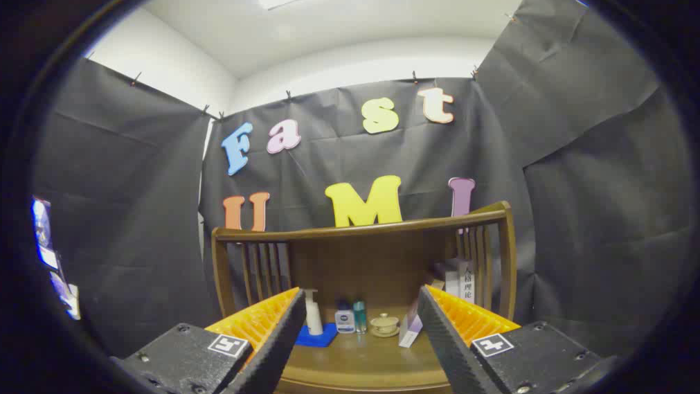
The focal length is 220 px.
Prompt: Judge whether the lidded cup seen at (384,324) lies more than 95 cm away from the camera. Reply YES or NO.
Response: NO

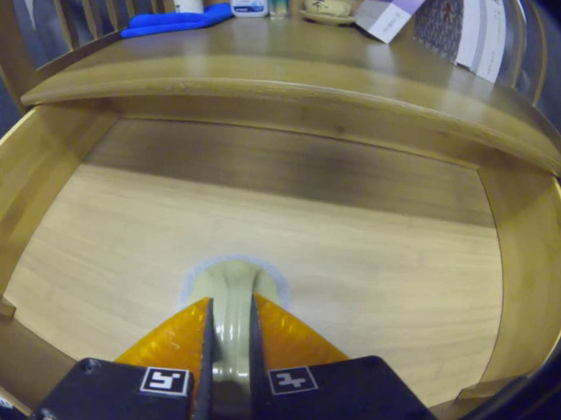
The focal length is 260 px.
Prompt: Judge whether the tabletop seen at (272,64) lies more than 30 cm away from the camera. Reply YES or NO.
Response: NO

